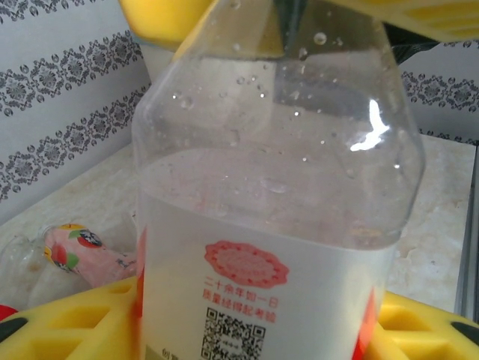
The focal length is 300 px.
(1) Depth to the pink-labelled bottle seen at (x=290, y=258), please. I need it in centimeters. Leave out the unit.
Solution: 4.9
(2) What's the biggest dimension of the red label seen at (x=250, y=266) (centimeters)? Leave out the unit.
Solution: 1.5
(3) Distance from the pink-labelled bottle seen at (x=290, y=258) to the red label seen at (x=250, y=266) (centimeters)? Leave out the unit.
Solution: 0.7
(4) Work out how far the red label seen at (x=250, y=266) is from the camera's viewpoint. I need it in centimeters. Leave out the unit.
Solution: 5.0
